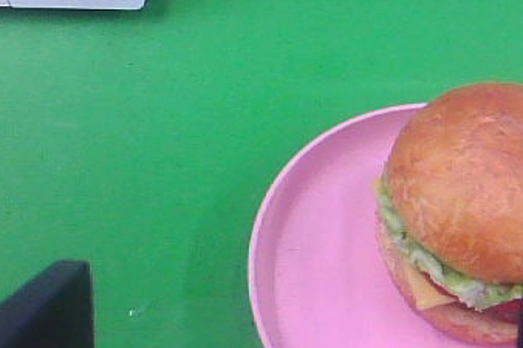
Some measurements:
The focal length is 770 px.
Prompt: Along the direction of approach, how far does the burger @ [499, 209] lie ahead of the tips in centimetres?
Response: 16.5

Prompt: Do you need to move left to be aligned with the burger @ [499, 209]?
Response: No

